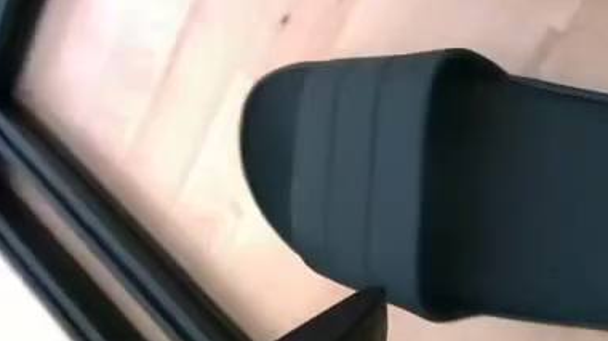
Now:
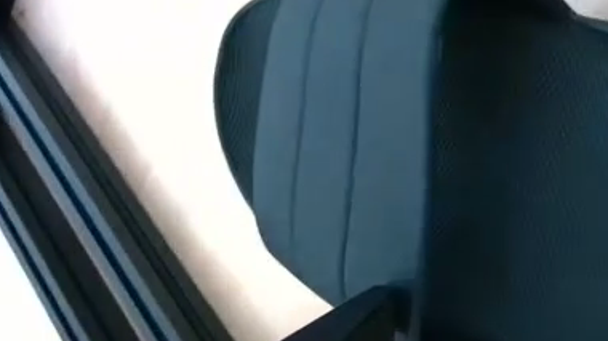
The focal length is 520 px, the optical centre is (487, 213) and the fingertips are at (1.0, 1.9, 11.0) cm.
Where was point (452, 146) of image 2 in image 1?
[434, 168]
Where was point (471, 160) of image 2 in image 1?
[448, 177]
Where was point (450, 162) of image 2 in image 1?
[433, 179]
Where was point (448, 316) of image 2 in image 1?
[442, 281]
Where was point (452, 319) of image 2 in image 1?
[444, 287]
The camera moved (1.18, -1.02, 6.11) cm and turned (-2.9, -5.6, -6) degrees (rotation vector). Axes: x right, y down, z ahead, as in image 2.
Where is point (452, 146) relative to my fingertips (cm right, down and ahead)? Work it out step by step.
In image 1: (434, 168)
Lens distortion: small
With the camera's turn undone = (434, 168) rotated by (2.9, 5.6, 6) degrees = (491, 139)
Shift in x = 491 - 452 = 39 px
Pixels from centre = 491 - 487 = 4 px
Depth = (focal length * move right - pixels from centre * move ahead) / shift = (520 * 1.18 - 4 * 6.11) / 39 = (613.6 - 24.44) / 39 = 589.16 / 39 = 15.1 cm
Right of the camera = (x - centre x) * depth / focal length = (452 - 487) * 15.1 / 520 = -1.0 cm
Down from the camera = (y - centre y) * depth / focal length = (146 - 213) * 15.1 / 520 = -1.9 cm
Offset = (right, down, depth) - fingertips = (-1.0, -1.9, 15.1) - (1.0, 1.9, 11.0) = (-2.0, -3.8, 4.1) cm
Would the fingertips close on that exact spot? no
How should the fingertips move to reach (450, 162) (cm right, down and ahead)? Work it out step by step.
In image 1: (433, 179)
Lens distortion: small
With the camera's turn undone = (433, 179) rotated by (2.9, 5.6, 6) degrees = (489, 150)
Shift in x = 489 - 450 = 39 px
Pixels from centre = 489 - 487 = 2 px
Depth = (focal length * move right - pixels from centre * move ahead) / shift = (520 * 1.18 - 2 * 6.11) / 39 = (613.6 - 12.22) / 39 = 601.38 / 39 = 15.4 cm
Right of the camera = (x - centre x) * depth / focal length = (450 - 487) * 15.4 / 520 = -1.1 cm
Down from the camera = (y - centre y) * depth / focal length = (162 - 213) * 15.4 / 520 = -1.5 cm
Offset = (right, down, depth) - fingertips = (-1.1, -1.5, 15.4) - (1.0, 1.9, 11.0) = (-2.1, -3.4, 4.4) cm
Would the fingertips close on that exact spot? no
